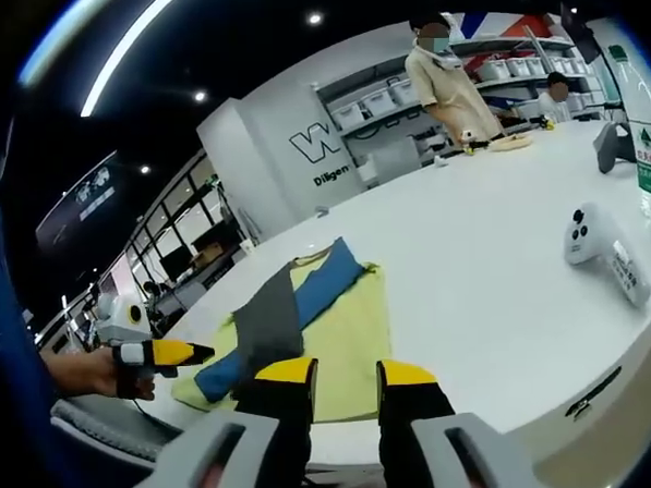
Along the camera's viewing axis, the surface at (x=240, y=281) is 77.9 centimeters out.
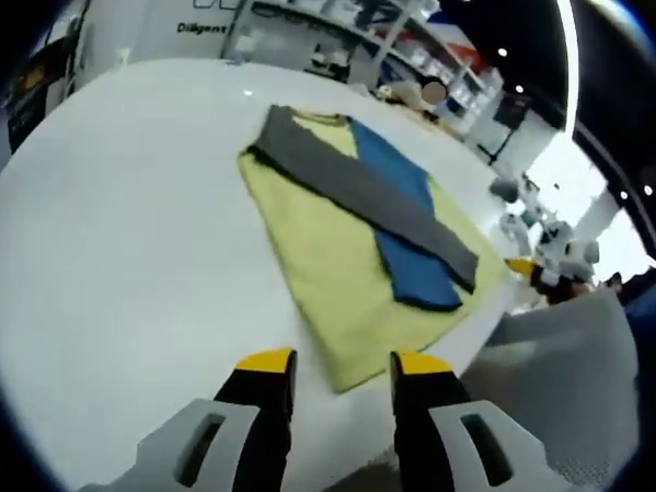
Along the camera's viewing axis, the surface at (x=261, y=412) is 5.9 centimeters out.
